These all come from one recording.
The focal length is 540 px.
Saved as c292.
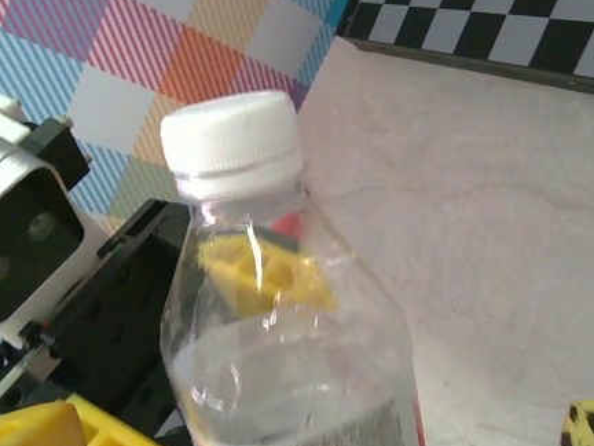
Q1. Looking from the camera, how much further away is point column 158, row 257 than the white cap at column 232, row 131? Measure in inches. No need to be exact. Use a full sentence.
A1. With the white cap at column 232, row 131 set to zero depth, point column 158, row 257 sits at 4 inches.

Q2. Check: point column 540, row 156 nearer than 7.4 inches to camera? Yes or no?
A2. No

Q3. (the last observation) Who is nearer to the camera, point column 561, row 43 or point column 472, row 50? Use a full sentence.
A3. Of point column 472, row 50 and point column 561, row 43, the one nearer the lens is point column 561, row 43.

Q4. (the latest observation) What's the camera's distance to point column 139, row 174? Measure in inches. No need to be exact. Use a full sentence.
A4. Relative to the camera, point column 139, row 174 sits at a depth of 28 inches.

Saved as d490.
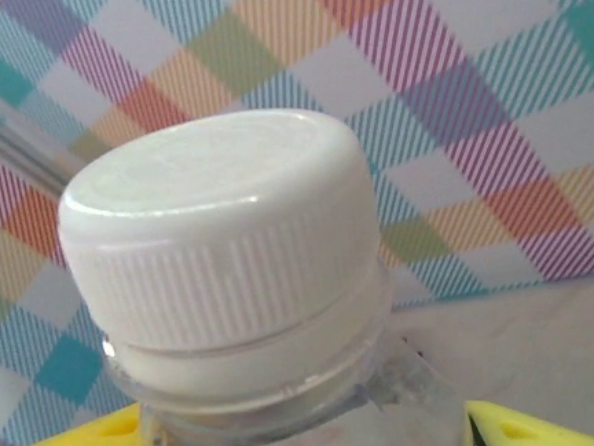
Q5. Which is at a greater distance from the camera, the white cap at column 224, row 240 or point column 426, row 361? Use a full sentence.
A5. From the camera's viewpoint, the farther of the white cap at column 224, row 240 and point column 426, row 361 is point column 426, row 361.

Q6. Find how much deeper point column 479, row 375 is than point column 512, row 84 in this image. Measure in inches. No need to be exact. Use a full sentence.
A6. The depth gap between point column 512, row 84 and the farther point column 479, row 375 is 7 inches.

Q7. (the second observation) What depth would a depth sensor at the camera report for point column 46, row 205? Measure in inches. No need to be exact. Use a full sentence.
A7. Along the camera's viewing axis, point column 46, row 205 is 36 inches out.

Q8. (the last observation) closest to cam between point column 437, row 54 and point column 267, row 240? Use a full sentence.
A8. Between point column 437, row 54 and point column 267, row 240, the lens is nearest to point column 267, row 240.

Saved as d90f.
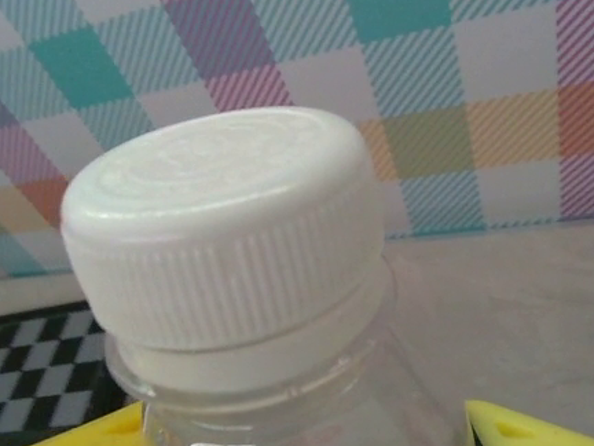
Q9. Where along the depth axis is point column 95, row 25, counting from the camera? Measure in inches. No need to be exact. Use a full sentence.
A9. The depth of point column 95, row 25 is 22 inches.

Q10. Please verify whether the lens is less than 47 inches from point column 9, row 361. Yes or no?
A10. Yes

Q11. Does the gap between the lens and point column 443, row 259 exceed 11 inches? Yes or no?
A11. Yes

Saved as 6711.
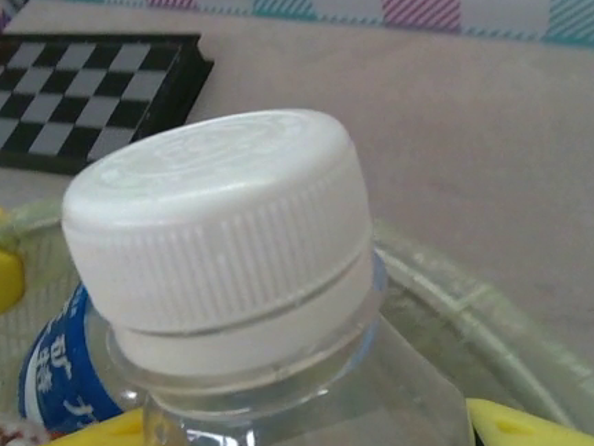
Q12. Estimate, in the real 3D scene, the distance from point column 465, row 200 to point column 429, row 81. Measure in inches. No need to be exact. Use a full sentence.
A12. The estimated distance from point column 429, row 81 to point column 465, row 200 is 6 inches.

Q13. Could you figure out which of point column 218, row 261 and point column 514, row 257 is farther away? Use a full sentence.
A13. Comparing point column 514, row 257 and point column 218, row 261, the more distant object is point column 514, row 257.

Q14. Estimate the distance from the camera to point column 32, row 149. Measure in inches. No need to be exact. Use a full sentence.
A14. The range from the camera to point column 32, row 149 is 23 inches.

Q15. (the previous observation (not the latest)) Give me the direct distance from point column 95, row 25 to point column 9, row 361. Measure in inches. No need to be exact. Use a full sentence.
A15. The estimated distance from point column 9, row 361 to point column 95, row 25 is 17 inches.

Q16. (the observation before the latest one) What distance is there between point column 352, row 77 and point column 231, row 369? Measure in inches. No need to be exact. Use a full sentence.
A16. Between point column 352, row 77 and point column 231, row 369, the distance is 20 inches.

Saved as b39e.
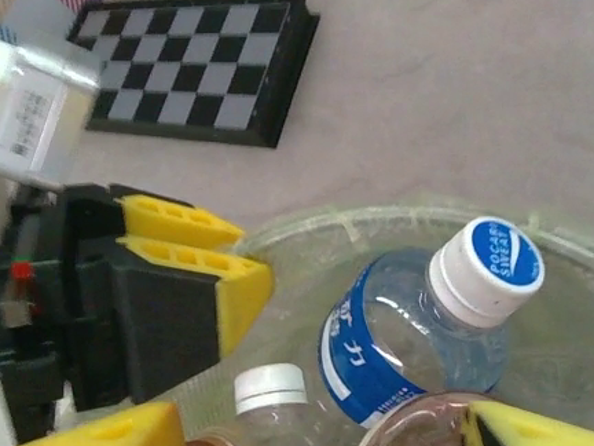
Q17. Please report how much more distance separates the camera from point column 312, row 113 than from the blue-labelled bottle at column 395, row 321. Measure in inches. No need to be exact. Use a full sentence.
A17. Along the viewing axis, point column 312, row 113 lies beyond the blue-labelled bottle at column 395, row 321 by 16 inches.

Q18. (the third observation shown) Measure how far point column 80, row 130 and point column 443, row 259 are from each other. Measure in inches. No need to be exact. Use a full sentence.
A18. The estimated distance from point column 443, row 259 to point column 80, row 130 is 18 inches.

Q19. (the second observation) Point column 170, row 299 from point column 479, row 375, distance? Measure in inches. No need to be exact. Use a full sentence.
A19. Taking depth into account, point column 170, row 299 and point column 479, row 375 are 28 inches apart.

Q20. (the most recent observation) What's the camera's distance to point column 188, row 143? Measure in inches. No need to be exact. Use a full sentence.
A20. The distance from the camera to point column 188, row 143 is 25 inches.

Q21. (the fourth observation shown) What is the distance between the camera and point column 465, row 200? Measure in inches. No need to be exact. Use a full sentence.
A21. The camera is separated from point column 465, row 200 by 18 inches.

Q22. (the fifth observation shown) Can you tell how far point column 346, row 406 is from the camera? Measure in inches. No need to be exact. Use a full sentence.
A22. Along the camera's viewing axis, point column 346, row 406 is 8 inches out.

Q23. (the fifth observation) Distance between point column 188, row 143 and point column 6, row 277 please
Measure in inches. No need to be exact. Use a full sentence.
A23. The direct distance between point column 188, row 143 and point column 6, row 277 works out to 19 inches.

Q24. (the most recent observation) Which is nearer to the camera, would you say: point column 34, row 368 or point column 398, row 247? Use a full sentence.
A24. Of the two, point column 34, row 368 and point column 398, row 247, the one nearest the camera is point column 34, row 368.

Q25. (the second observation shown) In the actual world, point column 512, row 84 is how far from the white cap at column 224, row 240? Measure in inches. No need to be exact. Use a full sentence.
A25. The segment joining point column 512, row 84 and the white cap at column 224, row 240 has a length of 21 inches.

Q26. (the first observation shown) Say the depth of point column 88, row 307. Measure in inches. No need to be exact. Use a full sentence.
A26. The camera is separated from point column 88, row 307 by 7 inches.

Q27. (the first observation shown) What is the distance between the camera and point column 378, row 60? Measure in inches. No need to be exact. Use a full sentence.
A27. From the lens, point column 378, row 60 is about 24 inches away.

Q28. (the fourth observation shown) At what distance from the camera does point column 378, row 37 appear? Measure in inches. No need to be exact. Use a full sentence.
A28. As far as I can tell, point column 378, row 37 is 23 inches from the camera.

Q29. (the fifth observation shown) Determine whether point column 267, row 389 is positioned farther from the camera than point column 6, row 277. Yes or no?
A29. Yes

